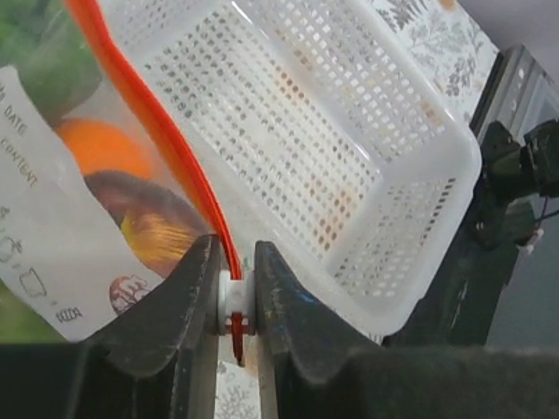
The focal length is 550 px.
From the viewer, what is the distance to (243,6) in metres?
0.577

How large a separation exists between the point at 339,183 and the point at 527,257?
1.081 ft

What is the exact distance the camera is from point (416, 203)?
569 mm

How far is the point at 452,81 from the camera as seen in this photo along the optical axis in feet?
2.535

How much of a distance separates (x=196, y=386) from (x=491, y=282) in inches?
26.94

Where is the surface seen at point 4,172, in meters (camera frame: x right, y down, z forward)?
(-0.125, -0.017, 0.238)

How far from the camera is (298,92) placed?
1.952 feet

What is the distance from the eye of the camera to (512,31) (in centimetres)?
88.6

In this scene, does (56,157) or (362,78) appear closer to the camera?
(56,157)

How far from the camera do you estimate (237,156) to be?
20.85 inches

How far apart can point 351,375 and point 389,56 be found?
0.551 metres

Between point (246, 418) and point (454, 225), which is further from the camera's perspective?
point (454, 225)

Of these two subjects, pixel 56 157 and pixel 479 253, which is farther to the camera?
pixel 479 253

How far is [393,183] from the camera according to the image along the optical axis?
0.618m

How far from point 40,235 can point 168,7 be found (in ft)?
1.004

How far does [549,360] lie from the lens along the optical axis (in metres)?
0.035

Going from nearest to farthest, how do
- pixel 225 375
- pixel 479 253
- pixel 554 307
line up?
pixel 225 375
pixel 479 253
pixel 554 307

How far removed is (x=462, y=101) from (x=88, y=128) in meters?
0.640

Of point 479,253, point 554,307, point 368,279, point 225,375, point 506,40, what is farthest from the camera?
point 506,40

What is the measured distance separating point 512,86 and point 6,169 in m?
0.808

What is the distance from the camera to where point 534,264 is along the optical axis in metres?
0.763

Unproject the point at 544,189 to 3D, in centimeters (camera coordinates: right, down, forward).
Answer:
(31.4, -2.5, 66.6)

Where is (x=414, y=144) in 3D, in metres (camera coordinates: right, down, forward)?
(0.146, -0.071, 0.602)
